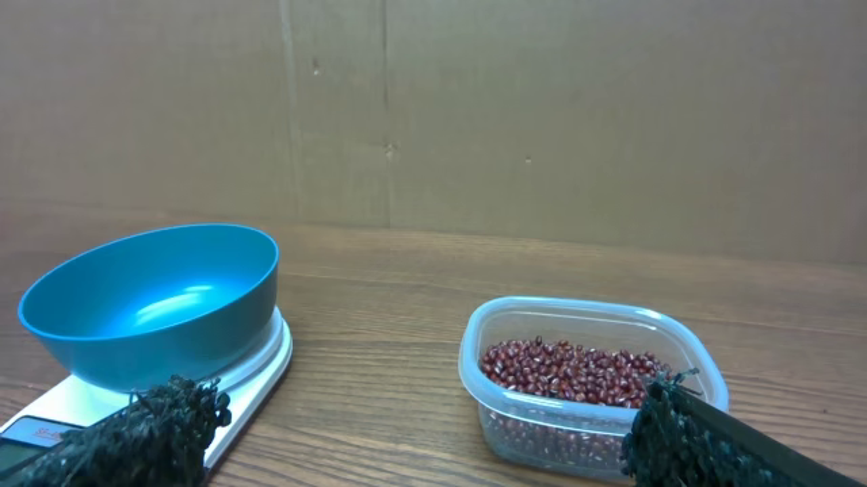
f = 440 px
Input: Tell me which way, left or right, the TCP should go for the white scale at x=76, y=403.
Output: My answer: left.
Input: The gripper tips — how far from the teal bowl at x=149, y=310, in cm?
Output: Looks like 37 centimetres.
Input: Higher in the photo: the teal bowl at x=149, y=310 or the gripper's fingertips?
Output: The teal bowl at x=149, y=310 is higher in the photo.
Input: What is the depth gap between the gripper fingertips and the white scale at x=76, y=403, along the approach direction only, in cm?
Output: 16 centimetres from the fingertips.
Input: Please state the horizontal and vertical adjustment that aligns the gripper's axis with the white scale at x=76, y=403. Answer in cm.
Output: Move the gripper 25 centimetres to the left and 16 centimetres down.
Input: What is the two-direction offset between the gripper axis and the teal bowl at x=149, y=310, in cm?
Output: The in-plane displacement from the gripper axis to the teal bowl at x=149, y=310 amounts to 24 centimetres to the left and 14 centimetres down.
